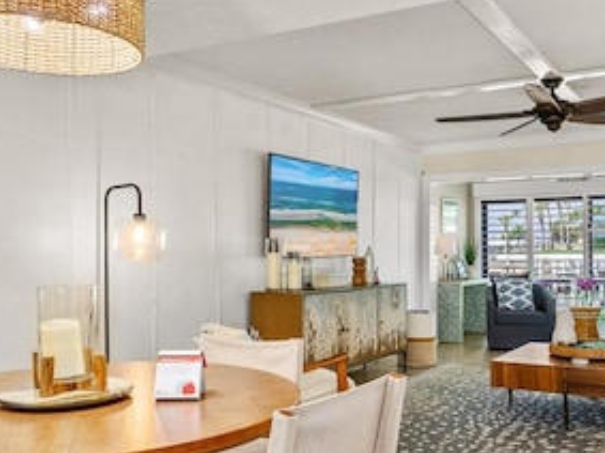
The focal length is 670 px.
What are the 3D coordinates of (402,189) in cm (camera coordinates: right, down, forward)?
(119, -44, 774)

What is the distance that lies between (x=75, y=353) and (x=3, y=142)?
6.85 feet

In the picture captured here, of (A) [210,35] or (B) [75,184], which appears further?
(B) [75,184]

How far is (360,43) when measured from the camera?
4.11m

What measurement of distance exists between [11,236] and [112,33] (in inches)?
87.7

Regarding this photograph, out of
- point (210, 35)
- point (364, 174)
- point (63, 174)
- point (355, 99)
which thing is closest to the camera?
point (210, 35)

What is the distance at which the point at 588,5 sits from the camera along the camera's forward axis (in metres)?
3.34

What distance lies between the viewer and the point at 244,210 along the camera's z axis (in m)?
5.26

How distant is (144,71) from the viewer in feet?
14.4

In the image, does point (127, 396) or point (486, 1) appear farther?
point (486, 1)

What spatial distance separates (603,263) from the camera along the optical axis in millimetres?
9247

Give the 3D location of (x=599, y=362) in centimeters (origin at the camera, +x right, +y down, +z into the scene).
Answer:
(195, 89, 421)

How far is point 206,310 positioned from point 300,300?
0.68 meters

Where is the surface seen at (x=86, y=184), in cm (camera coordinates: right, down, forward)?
(-124, -24, 402)

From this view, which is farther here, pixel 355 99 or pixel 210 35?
pixel 355 99

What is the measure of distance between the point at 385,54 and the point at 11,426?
3.38 m

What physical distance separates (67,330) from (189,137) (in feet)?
9.90

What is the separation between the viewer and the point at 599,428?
4.07 meters

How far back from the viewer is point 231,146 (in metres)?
5.15

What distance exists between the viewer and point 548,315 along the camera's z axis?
723 cm

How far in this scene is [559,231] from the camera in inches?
378

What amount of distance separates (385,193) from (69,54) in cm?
552

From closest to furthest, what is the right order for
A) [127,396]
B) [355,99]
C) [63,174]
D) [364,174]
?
[127,396] < [63,174] < [355,99] < [364,174]
